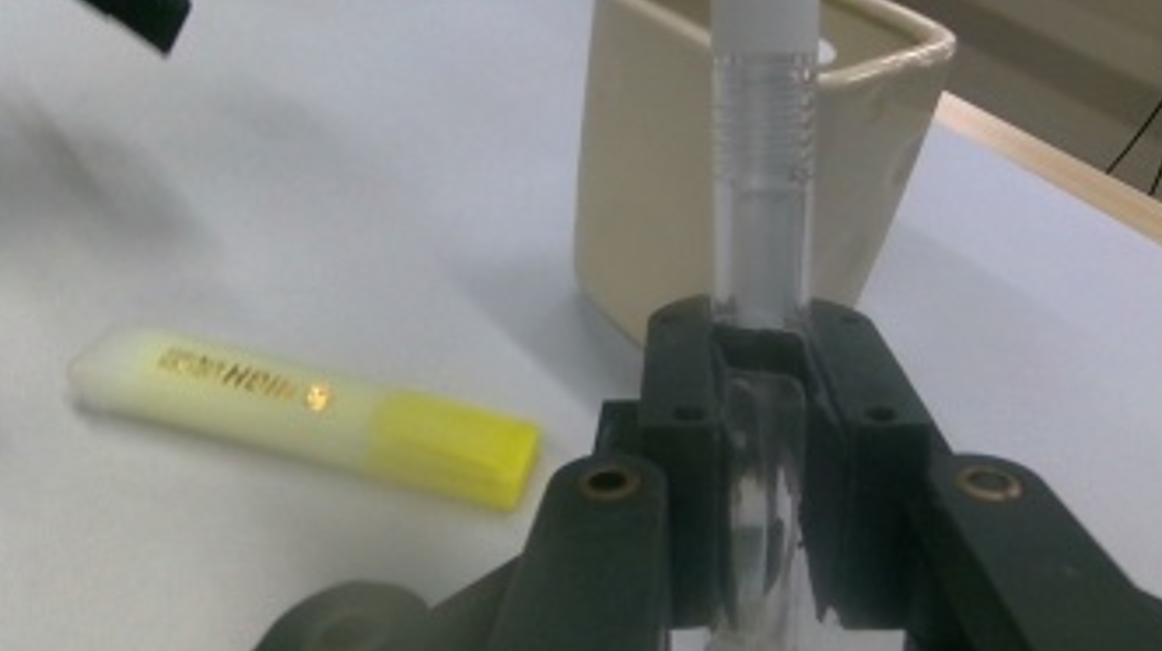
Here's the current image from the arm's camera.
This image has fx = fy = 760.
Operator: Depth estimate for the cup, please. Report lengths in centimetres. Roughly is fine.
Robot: 20 centimetres
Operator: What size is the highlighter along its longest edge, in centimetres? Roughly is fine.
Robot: 12 centimetres
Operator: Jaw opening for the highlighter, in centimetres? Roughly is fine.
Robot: 2 centimetres
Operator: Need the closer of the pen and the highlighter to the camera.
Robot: the pen
